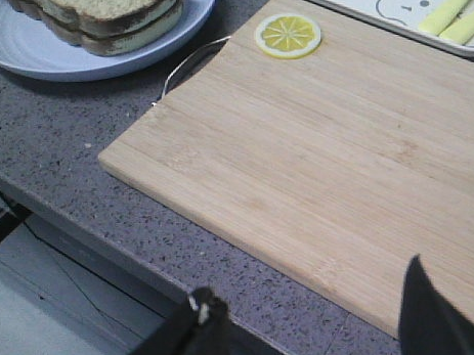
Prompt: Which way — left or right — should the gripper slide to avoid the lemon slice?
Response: right

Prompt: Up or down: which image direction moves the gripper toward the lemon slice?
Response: up

